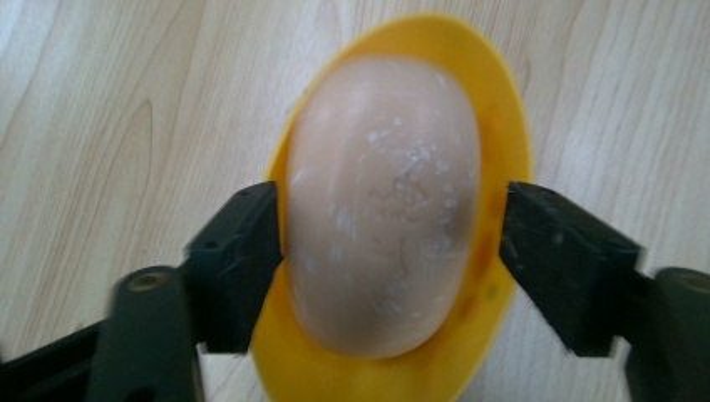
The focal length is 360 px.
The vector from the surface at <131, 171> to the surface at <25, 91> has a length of 0.058 m.
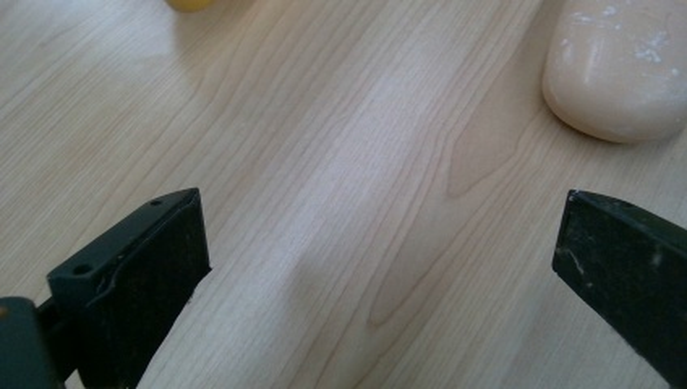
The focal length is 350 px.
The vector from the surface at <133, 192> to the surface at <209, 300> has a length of 0.062 m.
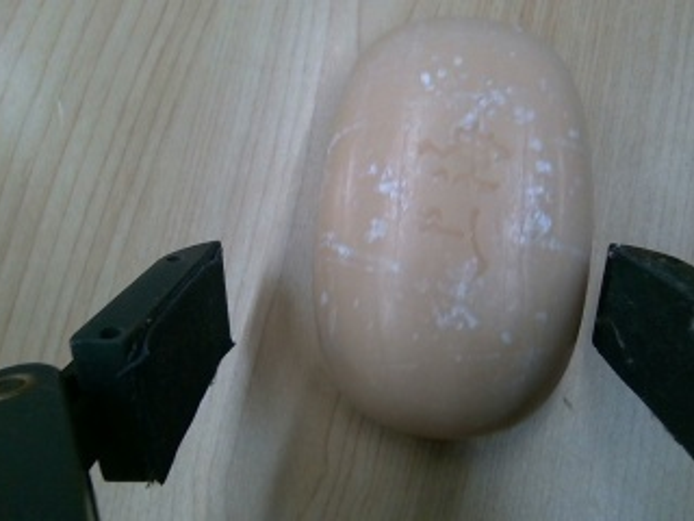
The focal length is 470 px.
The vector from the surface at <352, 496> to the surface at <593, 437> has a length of 0.057 m.
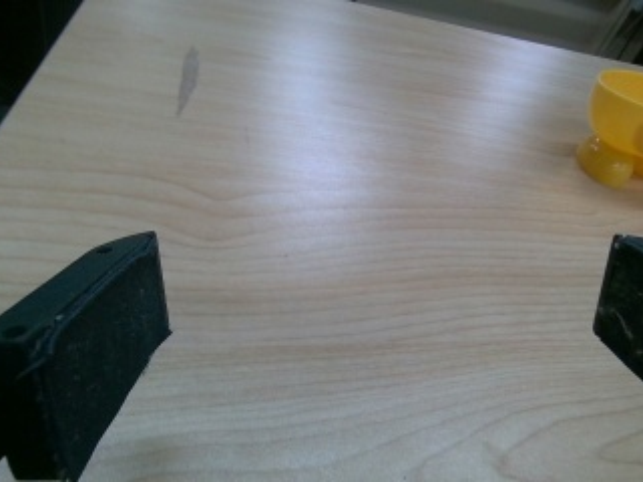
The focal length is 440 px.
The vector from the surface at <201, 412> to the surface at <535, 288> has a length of 0.150 m.
